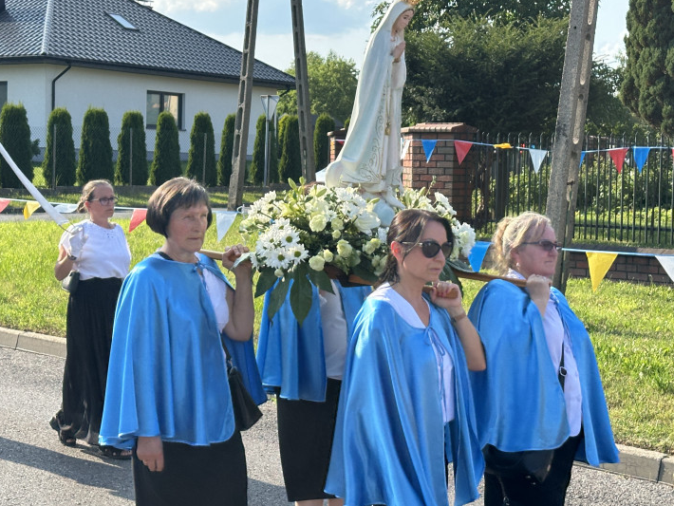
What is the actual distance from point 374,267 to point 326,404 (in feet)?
2.25

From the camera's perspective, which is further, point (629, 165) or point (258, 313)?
point (629, 165)

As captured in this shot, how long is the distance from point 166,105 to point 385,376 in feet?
114

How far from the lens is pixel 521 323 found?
11.5 feet

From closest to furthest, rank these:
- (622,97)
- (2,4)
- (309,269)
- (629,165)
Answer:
(309,269)
(629,165)
(622,97)
(2,4)

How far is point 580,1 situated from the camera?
8.97 meters

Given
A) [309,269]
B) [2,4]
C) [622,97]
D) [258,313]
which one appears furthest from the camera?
[2,4]

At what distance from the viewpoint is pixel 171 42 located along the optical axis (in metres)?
37.9

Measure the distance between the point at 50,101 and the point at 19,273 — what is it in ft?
70.5

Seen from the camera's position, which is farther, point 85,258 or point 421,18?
point 421,18

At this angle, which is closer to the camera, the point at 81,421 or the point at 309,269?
the point at 309,269

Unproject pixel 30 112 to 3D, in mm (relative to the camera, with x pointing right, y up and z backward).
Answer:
(-10240, 4700, -33341)

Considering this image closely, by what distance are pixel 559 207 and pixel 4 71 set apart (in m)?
28.2

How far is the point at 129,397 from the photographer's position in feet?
11.3

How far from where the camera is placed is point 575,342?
366cm

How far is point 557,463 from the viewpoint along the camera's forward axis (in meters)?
3.56

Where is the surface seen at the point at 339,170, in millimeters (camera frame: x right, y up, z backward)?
(13, 466, -5628)

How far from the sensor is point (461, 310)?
3417 millimetres

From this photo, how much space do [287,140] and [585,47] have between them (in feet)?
77.5

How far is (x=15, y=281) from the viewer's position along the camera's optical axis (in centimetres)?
1234

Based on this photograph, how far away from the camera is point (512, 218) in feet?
12.6

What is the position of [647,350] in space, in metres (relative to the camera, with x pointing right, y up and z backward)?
(2.62, -0.82, -8.44)

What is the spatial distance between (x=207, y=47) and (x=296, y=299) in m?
36.3
